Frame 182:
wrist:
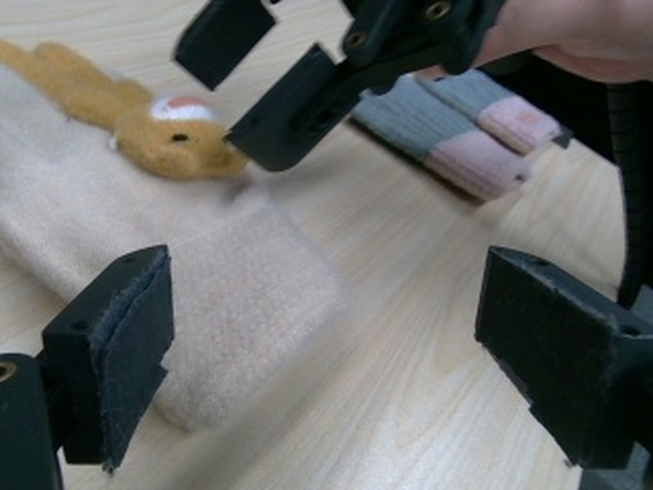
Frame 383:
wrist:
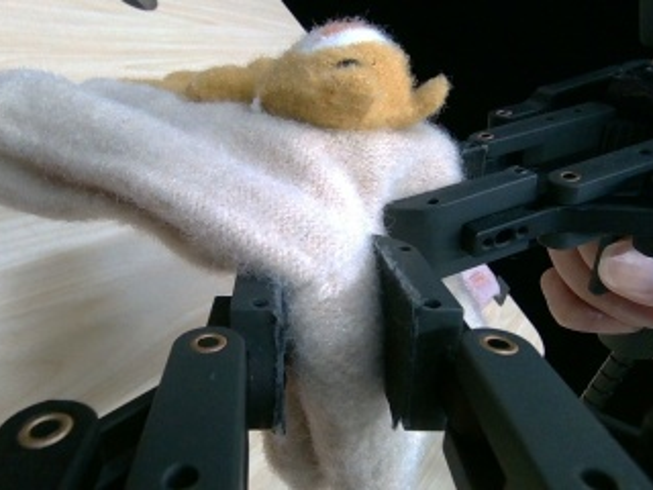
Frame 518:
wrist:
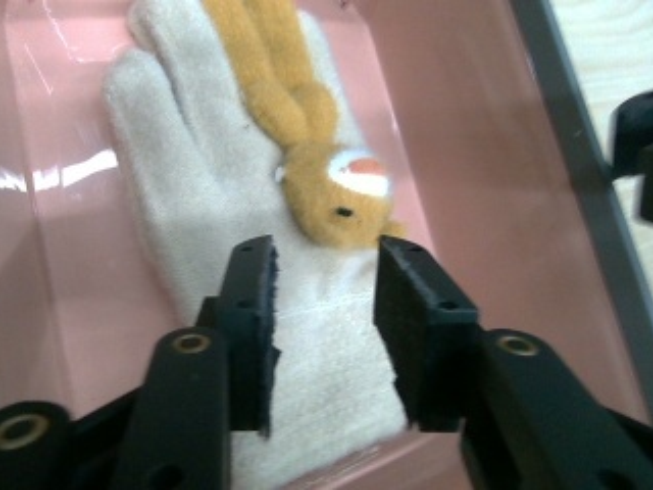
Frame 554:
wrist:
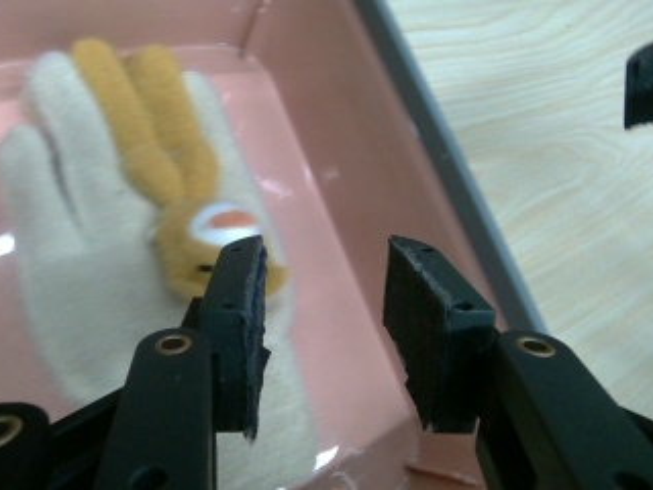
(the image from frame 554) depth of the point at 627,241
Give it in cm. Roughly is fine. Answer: roughly 33 cm
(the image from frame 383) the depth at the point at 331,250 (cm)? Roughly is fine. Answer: roughly 9 cm
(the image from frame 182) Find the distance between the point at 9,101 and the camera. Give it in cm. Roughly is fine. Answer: roughly 15 cm
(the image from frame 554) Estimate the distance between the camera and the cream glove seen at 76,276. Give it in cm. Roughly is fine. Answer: roughly 14 cm
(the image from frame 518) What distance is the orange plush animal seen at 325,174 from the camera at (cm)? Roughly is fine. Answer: roughly 14 cm
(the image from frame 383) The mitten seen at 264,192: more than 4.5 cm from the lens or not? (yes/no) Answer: yes
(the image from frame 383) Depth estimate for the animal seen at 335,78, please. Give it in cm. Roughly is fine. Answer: roughly 11 cm
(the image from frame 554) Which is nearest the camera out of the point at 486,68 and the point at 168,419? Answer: the point at 168,419
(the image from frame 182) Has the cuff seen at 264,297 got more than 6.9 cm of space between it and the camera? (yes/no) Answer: yes
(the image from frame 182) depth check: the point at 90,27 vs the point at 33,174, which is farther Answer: the point at 90,27
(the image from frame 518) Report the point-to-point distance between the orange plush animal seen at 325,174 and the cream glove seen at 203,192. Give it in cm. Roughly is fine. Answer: roughly 4 cm
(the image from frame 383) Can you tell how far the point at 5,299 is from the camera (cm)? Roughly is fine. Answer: roughly 19 cm
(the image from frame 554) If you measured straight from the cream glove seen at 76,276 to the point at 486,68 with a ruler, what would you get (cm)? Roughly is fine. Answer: roughly 31 cm
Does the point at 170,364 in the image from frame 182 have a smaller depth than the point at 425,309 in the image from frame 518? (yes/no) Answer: no
